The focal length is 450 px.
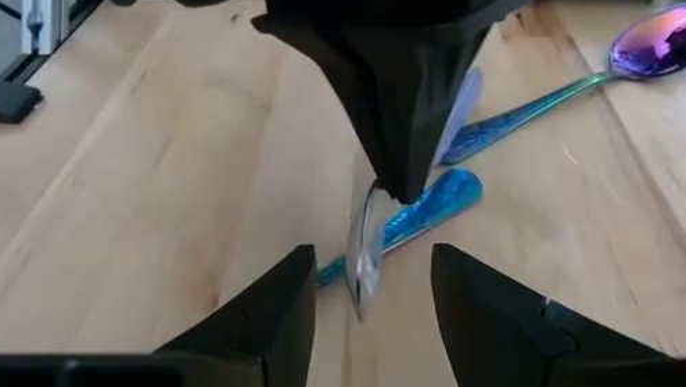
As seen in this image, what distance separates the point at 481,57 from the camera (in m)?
0.275

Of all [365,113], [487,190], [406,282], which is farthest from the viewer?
[487,190]

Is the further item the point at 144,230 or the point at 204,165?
the point at 204,165

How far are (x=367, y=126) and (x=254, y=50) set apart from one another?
0.513ft

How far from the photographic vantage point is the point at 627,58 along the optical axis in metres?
0.257

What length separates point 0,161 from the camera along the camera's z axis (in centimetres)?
21.1

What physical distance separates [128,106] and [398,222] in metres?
0.161

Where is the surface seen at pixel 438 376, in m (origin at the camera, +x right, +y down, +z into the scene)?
(0.031, 0.059, 0.146)

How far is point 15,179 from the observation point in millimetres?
203

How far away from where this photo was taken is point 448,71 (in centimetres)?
13.7

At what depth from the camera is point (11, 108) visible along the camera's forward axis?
0.227m

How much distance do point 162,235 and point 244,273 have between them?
4.0cm

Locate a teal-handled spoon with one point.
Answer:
(421,208)

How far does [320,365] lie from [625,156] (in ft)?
0.573

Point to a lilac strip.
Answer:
(460, 107)

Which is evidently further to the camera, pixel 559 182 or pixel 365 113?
pixel 559 182

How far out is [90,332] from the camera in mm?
155

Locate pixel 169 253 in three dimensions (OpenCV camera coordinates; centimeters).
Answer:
(-6.8, 2.3, 17.7)

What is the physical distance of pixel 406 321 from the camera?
159mm
